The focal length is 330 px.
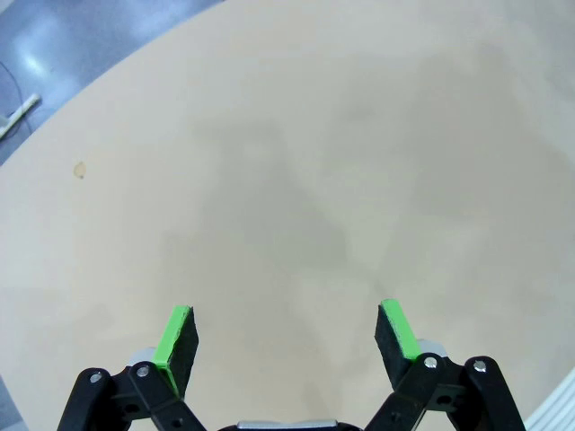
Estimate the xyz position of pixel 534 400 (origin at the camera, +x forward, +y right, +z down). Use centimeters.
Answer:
(24.3, 27.2, 19.7)

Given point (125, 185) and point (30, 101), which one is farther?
point (30, 101)

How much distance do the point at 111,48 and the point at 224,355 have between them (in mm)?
1738

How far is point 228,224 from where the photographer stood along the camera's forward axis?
0.285 m

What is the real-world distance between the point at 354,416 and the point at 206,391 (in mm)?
136

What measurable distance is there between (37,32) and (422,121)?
2.483 m

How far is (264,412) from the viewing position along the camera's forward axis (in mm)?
258

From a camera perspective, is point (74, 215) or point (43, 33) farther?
point (43, 33)

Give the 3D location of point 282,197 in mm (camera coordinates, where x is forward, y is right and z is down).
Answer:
(287, -4, -21)

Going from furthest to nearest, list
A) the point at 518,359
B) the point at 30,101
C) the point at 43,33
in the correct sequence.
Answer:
the point at 43,33 > the point at 30,101 > the point at 518,359

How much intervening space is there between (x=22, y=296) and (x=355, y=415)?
37.8 cm

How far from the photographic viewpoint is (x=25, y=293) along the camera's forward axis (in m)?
0.282

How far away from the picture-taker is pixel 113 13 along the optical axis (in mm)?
1427

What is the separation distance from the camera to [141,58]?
32.0cm

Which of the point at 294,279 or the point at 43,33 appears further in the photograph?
the point at 43,33

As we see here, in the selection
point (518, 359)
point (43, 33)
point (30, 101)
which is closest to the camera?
point (518, 359)

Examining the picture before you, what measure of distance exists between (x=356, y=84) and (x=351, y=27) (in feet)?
0.264

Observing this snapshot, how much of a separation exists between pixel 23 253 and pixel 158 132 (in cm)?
21.7

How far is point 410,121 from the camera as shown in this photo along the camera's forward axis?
0.294 meters

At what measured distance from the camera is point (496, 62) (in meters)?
0.304

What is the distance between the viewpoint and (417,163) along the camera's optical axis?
0.287 m

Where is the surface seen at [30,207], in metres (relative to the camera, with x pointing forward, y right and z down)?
(0.298, -0.300, -0.016)

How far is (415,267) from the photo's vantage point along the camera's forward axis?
273 mm
